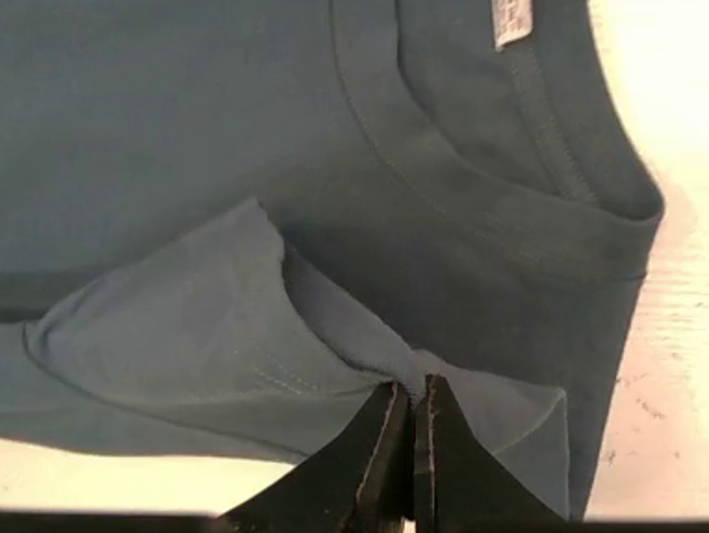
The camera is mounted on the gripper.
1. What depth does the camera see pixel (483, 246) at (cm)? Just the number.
28.3
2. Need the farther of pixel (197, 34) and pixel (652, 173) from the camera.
pixel (197, 34)
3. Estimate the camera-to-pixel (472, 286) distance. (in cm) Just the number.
28.7
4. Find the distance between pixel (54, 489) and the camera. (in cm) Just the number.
37.9
